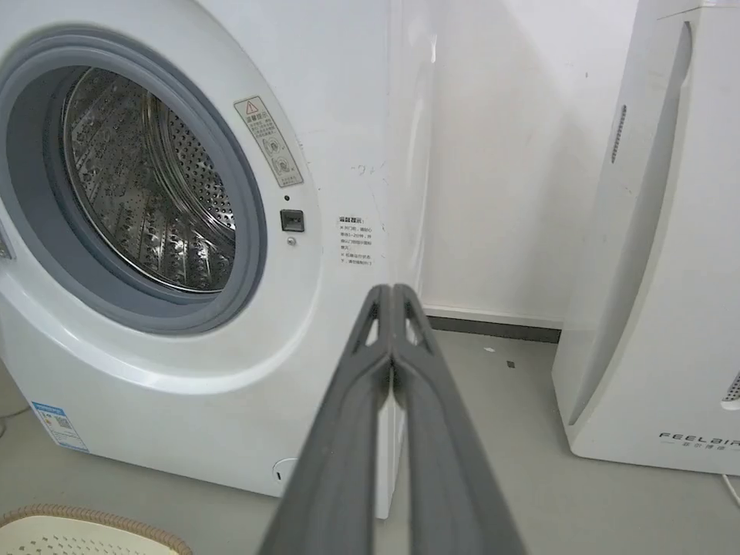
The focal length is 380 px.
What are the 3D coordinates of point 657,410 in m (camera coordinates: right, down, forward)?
(0.434, 0.202, 0.551)

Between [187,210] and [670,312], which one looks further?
[187,210]

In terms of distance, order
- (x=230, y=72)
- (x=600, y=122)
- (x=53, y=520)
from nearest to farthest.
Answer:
(x=230, y=72), (x=53, y=520), (x=600, y=122)

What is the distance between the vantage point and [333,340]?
0.410 metres

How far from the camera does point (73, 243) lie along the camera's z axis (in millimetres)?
520

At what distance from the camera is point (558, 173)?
757mm

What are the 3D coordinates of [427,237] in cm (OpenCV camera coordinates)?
(13.5, -9.6, 89.4)

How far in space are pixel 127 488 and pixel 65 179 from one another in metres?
0.505

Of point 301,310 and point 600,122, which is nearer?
point 301,310

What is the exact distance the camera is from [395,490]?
0.614 meters

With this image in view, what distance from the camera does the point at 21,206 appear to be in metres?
0.457

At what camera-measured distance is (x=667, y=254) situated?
0.435m

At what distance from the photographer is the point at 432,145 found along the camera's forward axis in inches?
31.17

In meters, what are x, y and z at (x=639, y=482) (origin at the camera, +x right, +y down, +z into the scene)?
(0.454, 0.346, 0.614)

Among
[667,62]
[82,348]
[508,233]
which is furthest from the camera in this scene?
[508,233]

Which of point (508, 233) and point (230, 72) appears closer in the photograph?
point (230, 72)

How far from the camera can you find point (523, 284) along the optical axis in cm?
88.8

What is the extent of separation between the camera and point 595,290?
58.1 cm

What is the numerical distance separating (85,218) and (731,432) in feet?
3.316

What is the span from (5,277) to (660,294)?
2.821 ft

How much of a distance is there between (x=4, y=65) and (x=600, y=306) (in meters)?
0.780

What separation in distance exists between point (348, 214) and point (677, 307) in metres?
0.437

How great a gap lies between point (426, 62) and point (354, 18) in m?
0.317
